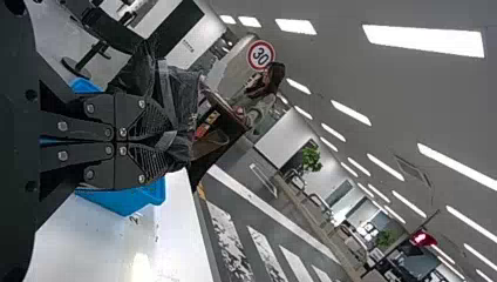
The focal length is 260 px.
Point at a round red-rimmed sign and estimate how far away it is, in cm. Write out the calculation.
Pixel: (261, 55)
Edges: (250, 65), (270, 45)
Size in the image = sqrt((270 - 250)**2 + (65 - 45)**2) = 28 px
True size ~ 40.9 cm
Distance = focal length * true size / size in the image = 260 * 40.9 / 28 = 379.8 cm
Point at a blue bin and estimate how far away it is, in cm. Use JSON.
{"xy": [124, 202], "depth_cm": 44.0}
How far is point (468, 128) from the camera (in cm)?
290.9
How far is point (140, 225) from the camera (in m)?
0.481
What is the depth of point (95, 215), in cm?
41.3
